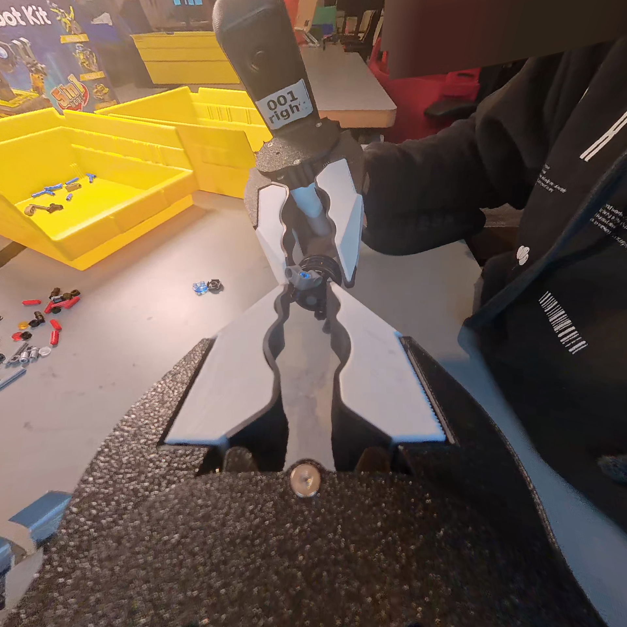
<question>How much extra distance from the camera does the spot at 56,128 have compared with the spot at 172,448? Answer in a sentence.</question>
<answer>The spot at 56,128 is farther by 37.9 centimetres.</answer>
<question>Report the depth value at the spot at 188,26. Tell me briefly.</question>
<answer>Estimated at 246.4 centimetres.</answer>
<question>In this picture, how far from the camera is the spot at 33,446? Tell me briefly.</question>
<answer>18.8 centimetres, roughly.</answer>
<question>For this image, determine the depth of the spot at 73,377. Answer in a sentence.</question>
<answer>The depth is 22.5 centimetres.</answer>
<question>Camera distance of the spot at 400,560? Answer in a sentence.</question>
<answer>Its depth is about 4.2 centimetres.</answer>
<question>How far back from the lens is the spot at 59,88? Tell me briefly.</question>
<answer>Estimated at 44.7 centimetres.</answer>
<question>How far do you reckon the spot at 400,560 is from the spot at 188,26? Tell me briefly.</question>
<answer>Roughly 383.6 centimetres in a straight line.</answer>
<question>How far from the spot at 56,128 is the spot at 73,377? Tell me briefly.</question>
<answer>Approximately 48.0 centimetres.</answer>
